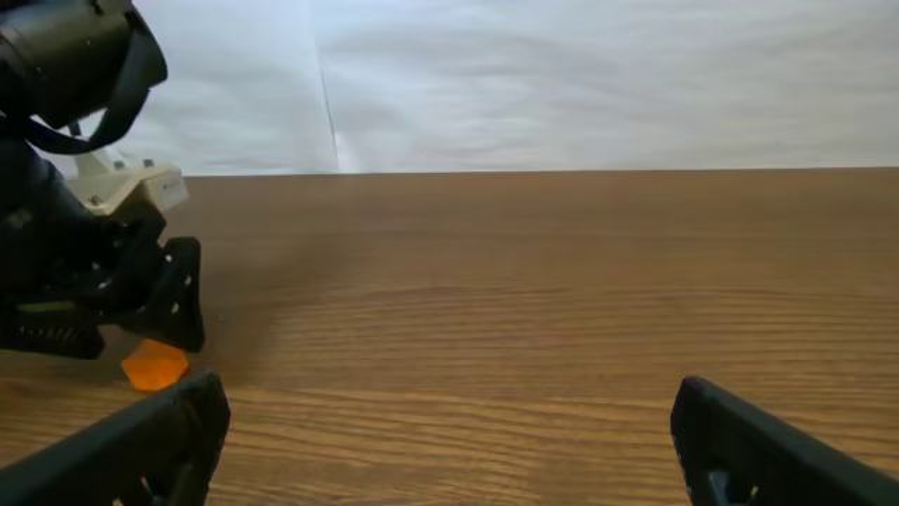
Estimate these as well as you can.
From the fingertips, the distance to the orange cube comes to 309 mm.
